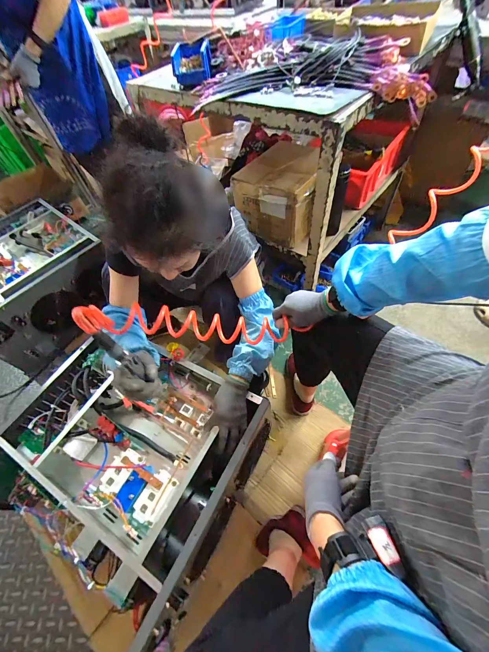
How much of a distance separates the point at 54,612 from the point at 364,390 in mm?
1016

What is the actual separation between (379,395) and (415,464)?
0.581 feet

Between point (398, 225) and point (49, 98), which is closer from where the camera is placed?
point (49, 98)

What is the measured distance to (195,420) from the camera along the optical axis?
2.438ft

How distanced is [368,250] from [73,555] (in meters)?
0.852

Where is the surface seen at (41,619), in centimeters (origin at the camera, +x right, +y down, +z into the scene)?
(-55.0, 79.3, 73.8)

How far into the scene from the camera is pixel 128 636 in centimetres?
70.8

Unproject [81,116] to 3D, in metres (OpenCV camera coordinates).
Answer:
(-0.675, -0.866, 1.128)

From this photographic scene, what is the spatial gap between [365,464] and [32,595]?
100.6 centimetres

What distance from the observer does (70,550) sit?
572mm

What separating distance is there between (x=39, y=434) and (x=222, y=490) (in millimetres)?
523

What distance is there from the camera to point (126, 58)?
67.33 inches

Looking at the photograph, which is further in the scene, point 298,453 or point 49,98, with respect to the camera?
point 49,98

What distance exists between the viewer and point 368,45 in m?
0.670

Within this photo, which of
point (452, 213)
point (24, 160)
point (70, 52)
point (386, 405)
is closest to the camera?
point (386, 405)

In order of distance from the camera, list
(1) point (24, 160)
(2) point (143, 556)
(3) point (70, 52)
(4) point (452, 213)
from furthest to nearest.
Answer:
(1) point (24, 160)
(4) point (452, 213)
(3) point (70, 52)
(2) point (143, 556)

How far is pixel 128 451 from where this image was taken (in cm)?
71.8

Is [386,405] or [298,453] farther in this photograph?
[298,453]

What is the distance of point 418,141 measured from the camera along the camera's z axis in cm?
110.8

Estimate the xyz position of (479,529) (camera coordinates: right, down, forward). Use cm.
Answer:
(17.1, 14.8, 19.8)

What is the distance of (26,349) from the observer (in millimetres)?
1093

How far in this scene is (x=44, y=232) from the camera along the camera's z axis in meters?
1.271

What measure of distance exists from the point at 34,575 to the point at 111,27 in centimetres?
240.2
